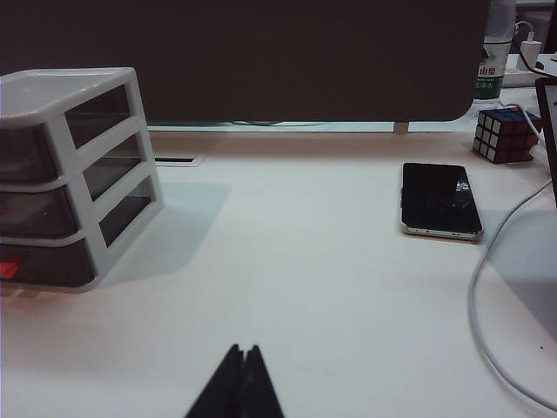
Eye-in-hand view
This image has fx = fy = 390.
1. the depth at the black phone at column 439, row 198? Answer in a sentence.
Seen from the camera, the black phone at column 439, row 198 lies at a depth of 17.6 inches.
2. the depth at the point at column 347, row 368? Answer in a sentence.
Seen from the camera, the point at column 347, row 368 lies at a depth of 10.6 inches.
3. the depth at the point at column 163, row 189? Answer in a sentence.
Seen from the camera, the point at column 163, row 189 lies at a depth of 20.4 inches.
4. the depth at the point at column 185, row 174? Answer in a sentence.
Seen from the camera, the point at column 185, row 174 lies at a depth of 21.9 inches.
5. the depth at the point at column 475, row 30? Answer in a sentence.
Seen from the camera, the point at column 475, row 30 lies at a depth of 22.1 inches.
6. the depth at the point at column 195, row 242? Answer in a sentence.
Seen from the camera, the point at column 195, row 242 lies at a depth of 16.1 inches.
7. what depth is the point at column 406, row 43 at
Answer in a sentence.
The point at column 406, row 43 appears at a camera distance of 22.8 inches.
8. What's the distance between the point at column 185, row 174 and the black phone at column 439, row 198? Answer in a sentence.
The straight-line distance between the point at column 185, row 174 and the black phone at column 439, row 198 is 13.1 inches.
